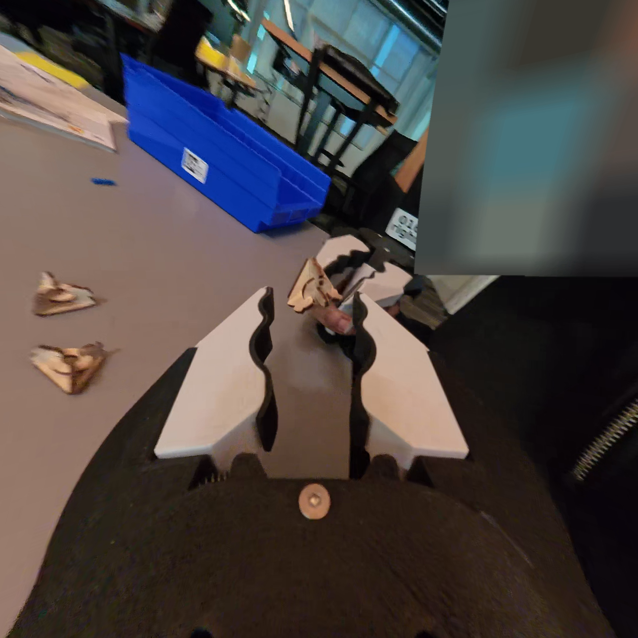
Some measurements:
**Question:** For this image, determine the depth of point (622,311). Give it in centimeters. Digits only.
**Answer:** 16

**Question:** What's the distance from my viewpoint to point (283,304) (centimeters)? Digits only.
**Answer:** 32

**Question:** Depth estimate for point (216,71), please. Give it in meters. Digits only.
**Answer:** 2.93

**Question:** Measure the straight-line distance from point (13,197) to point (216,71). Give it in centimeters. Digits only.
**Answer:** 385

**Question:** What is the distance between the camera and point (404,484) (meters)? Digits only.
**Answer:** 0.05

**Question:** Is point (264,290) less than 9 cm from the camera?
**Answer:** nope

